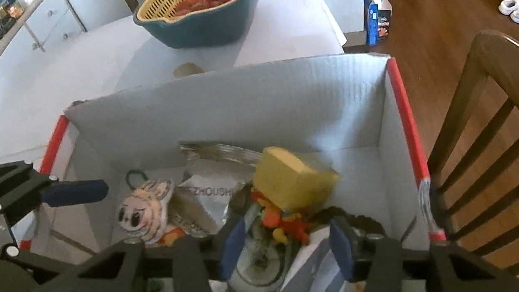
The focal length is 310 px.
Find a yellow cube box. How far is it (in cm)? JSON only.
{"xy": [292, 179], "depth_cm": 18.6}
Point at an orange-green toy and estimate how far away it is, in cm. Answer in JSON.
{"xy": [288, 220], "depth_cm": 20.1}
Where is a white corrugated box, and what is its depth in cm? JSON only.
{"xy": [234, 100], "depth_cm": 21.7}
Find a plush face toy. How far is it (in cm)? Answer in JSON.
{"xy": [145, 212], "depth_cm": 19.4}
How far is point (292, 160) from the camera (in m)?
0.19
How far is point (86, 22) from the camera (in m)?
1.07
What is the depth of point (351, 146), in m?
0.27
